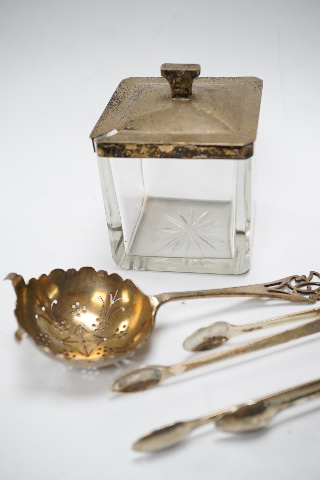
What's the glass preserve jar near (179, 170)'s width? Roughly is fine. Reply in plain English.
A gripper closing on the glass preserve jar near (179, 170) needs an opening of about 87 millimetres.
The rectangular finial knob on lid width? Roughly is fine. Reply in plain English.
Width-wise, the rectangular finial knob on lid comes in at 19 millimetres.
Depth reading at the rectangular finial knob on lid? Roughly is fine. Reply in plain English.
The rectangular finial knob on lid appears at a camera distance of 432 millimetres.
Find the distance between the glass preserve jar near (179, 170) and the camera. Roughly is fine. Reply in plain English.
The glass preserve jar near (179, 170) appears at a camera distance of 448 millimetres.
